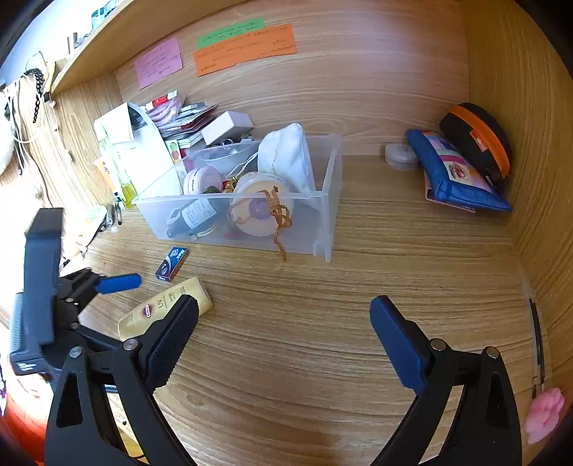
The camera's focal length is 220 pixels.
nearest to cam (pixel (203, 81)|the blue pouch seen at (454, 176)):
The blue pouch seen at (454, 176).
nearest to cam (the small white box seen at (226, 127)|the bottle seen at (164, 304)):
The bottle.
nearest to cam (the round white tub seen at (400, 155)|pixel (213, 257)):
Pixel (213, 257).
